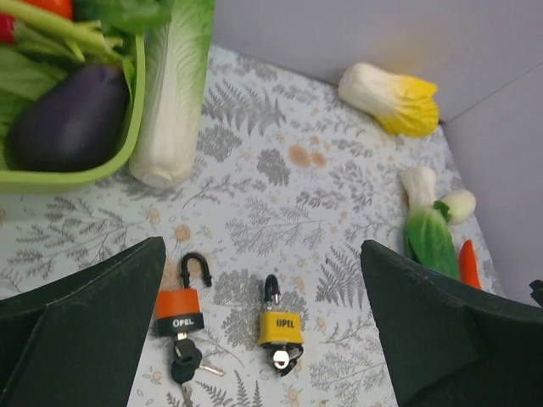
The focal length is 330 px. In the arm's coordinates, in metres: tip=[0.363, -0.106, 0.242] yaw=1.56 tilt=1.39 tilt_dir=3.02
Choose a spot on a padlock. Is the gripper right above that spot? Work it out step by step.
Padlock: pixel (180, 315)
Where the gripper would land: (138, 317)
Gap right in the image ≈ 0.033 m
Gap up in the image ≈ 0.001 m
Image right, in the arm's axes = (cos(yaw), sin(yaw)) = (cos(1.56), sin(1.56)) = (0.011, 1.000)
Image up, in the arm's axes = (-sin(yaw), cos(yaw)) = (-1.000, 0.011)
Move = gap right × image right + gap up × image up = 0.033 × (0.011, 1.000) + 0.001 × (-1.000, 0.011) = (-0.001, 0.033) m
Target = tip + move = (0.363, -0.106) + (-0.001, 0.033) = (0.362, -0.073) m
Distance to move = √((-0.001)² + 0.033²) = 0.033 m
Lined up (within 0.02 m)? 0.033 ≥ 0.02, so no
